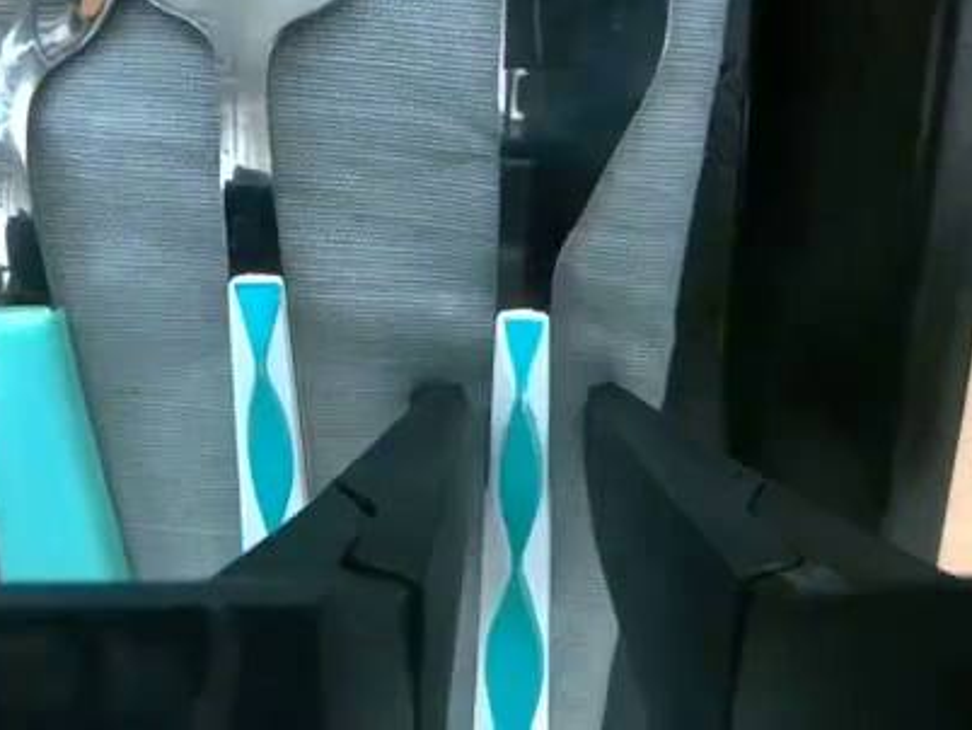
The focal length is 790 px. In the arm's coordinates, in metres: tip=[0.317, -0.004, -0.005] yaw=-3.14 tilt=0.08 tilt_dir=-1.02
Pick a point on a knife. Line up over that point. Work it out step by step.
Knife: pixel (521, 494)
Where the gripper would land: (541, 423)
Gap right in the picture: about -0.003 m
Gap up in the picture: about -0.007 m
Picture right, in the arm's axes = (cos(yaw), sin(yaw)) = (cos(-3.14), sin(-3.14)) = (-1.000, -0.002)
Picture up, in the arm's axes = (-sin(yaw), cos(yaw)) = (0.002, -1.000)
Move = gap right * picture right + gap up * picture up = -0.003 * (-1.000, -0.002) + (-0.007) * (0.002, -1.000) = (0.003, 0.007) m
New position = tip + move = (0.317, -0.004) + (0.003, 0.007) = (0.320, 0.003) m
Length of the move = sqrt(0.003^2 + 0.007^2) = 0.008 m
Lined up before moving (within 0.02 m)? 0.008 < 0.02, so yes
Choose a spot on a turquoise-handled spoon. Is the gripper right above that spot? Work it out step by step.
Turquoise-handled spoon: pixel (25, 416)
Where the gripper would land: (541, 423)
Gap right in the picture: about -0.067 m
Gap up in the picture: about 0.004 m
Picture right, in the arm's axes = (cos(yaw), sin(yaw)) = (cos(-3.14), sin(-3.14)) = (-1.000, -0.002)
Picture up, in the arm's axes = (-sin(yaw), cos(yaw)) = (0.002, -1.000)
Move = gap right * picture right + gap up * picture up = -0.067 * (-1.000, -0.002) + 0.004 * (0.002, -1.000) = (0.067, -0.004) m
New position = tip + move = (0.317, -0.004) + (0.067, -0.004) = (0.384, -0.008) m
Length of the move = sqrt(0.067^2 + (-0.004)^2) = 0.067 m
Lined up (within 0.02 m)? 0.067 >= 0.02, so no
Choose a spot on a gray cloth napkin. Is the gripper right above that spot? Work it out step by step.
Gray cloth napkin: pixel (388, 148)
Where the gripper would land: (541, 423)
Gap right in the picture: about -0.020 m
Gap up in the picture: about 0.038 m
Picture right, in the arm's axes = (cos(yaw), sin(yaw)) = (cos(-3.14), sin(-3.14)) = (-1.000, -0.002)
Picture up, in the arm's axes = (-sin(yaw), cos(yaw)) = (0.002, -1.000)
Move = gap right * picture right + gap up * picture up = -0.020 * (-1.000, -0.002) + 0.038 * (0.002, -1.000) = (0.020, -0.038) m
New position = tip + move = (0.317, -0.004) + (0.020, -0.038) = (0.337, -0.042) m
Length of the move = sqrt(0.020^2 + (-0.038)^2) = 0.043 m
Lined up (within 0.02 m)? 0.043 >= 0.02, so no
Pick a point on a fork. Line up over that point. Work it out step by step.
Fork: pixel (255, 366)
Where the gripper would land: (541, 423)
Gap right in the picture: about -0.037 m
Gap up in the picture: about 0.012 m
Picture right, in the arm's axes = (cos(yaw), sin(yaw)) = (cos(-3.14), sin(-3.14)) = (-1.000, -0.002)
Picture up, in the arm's axes = (-sin(yaw), cos(yaw)) = (0.002, -1.000)
Move = gap right * picture right + gap up * picture up = -0.037 * (-1.000, -0.002) + 0.012 * (0.002, -1.000) = (0.037, -0.012) m
New position = tip + move = (0.317, -0.004) + (0.037, -0.012) = (0.354, -0.016) m
Length of the move = sqrt(0.037^2 + (-0.012)^2) = 0.039 m
Lined up before moving (within 0.02 m)? 0.039 >= 0.02, so no
